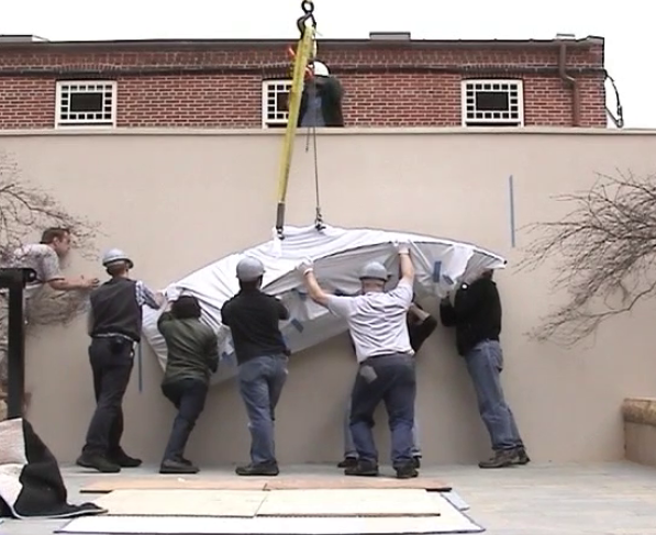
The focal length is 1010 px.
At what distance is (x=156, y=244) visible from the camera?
820 cm

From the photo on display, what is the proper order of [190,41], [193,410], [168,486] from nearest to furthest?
1. [168,486]
2. [193,410]
3. [190,41]

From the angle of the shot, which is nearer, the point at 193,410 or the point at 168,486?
the point at 168,486

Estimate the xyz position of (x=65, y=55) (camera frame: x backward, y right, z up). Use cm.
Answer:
(-1646, -429, 346)

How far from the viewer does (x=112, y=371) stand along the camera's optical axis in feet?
24.1

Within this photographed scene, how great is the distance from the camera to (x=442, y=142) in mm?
8354

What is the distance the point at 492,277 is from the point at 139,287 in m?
2.78

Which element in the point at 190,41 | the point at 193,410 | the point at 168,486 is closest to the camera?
the point at 168,486

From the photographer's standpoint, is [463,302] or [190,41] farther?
[190,41]

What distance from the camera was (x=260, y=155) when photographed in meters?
8.33

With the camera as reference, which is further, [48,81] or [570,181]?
[48,81]

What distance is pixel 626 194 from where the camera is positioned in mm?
8262

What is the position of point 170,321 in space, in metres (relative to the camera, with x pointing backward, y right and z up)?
(-7.36, -1.15, -0.39)

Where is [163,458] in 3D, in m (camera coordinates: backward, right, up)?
(-7.41, -1.21, -1.41)

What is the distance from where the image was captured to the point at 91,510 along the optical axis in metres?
4.90

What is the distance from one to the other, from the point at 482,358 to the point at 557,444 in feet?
3.45

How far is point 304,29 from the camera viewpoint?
865 cm

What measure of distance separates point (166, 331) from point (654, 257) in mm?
3940

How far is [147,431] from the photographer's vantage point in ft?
26.1

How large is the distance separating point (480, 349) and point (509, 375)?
585 mm

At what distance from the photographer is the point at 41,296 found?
26.4ft

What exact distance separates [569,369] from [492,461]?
1121 mm

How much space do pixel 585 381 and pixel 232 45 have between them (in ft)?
32.9
